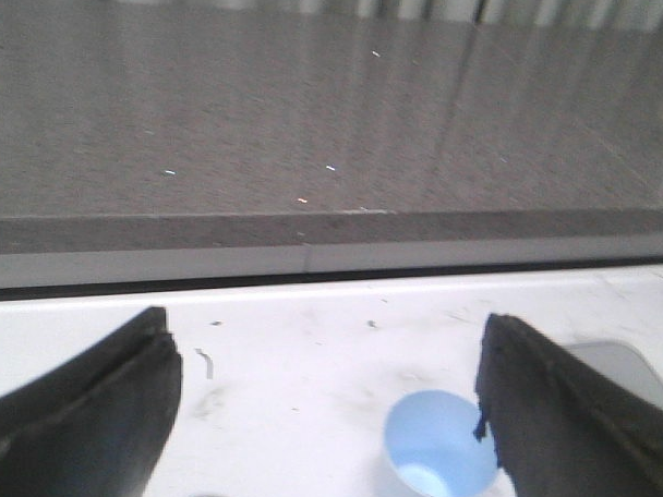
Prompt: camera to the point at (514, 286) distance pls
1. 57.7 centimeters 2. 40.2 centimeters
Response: 1.

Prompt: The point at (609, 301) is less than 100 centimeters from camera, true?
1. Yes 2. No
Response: 1.

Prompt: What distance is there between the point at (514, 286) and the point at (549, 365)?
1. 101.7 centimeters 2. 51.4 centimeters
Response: 2.

